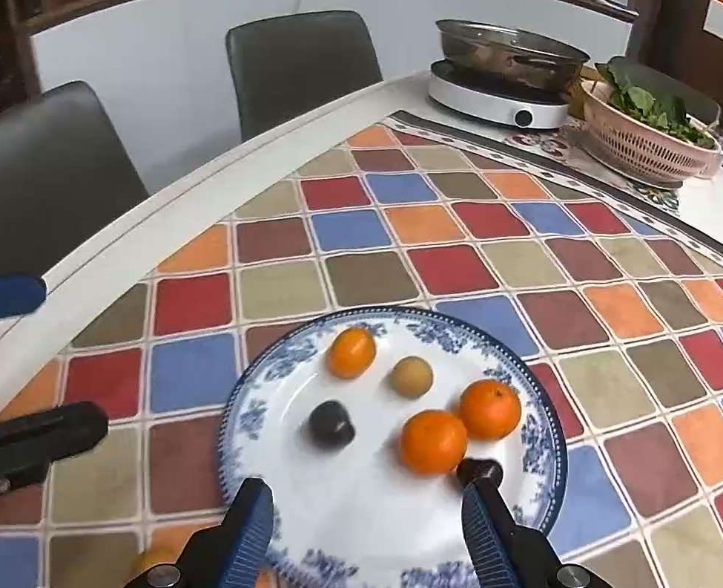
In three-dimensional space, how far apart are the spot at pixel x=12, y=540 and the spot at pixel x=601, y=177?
30.8 in
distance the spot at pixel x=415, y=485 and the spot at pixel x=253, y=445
4.0 in
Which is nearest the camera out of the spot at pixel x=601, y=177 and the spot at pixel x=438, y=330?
the spot at pixel x=438, y=330
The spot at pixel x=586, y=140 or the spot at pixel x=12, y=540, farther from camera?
the spot at pixel x=586, y=140
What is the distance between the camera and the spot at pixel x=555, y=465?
9.9 in
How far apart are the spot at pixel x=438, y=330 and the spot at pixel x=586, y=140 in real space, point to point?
20.9 in
